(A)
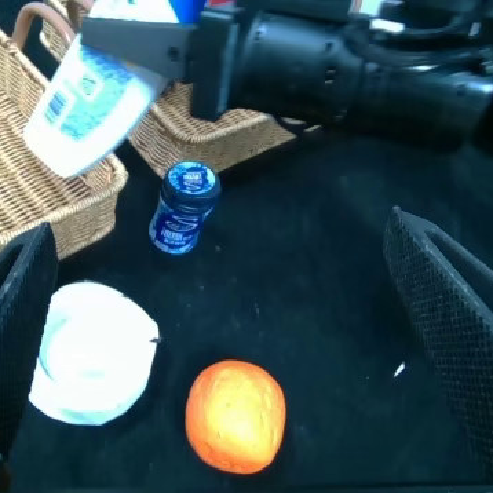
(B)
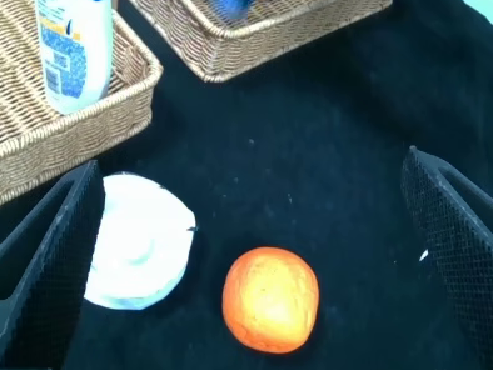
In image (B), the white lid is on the left.
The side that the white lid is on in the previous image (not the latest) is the left.
